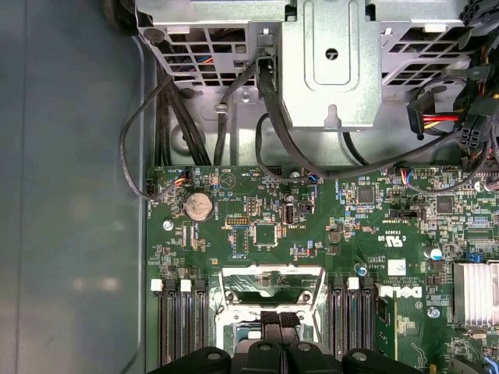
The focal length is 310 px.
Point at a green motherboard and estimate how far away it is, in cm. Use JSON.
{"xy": [357, 255], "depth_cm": 22.6}
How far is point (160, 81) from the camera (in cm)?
22.7
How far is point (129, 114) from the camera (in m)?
0.205
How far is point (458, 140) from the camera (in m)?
0.240
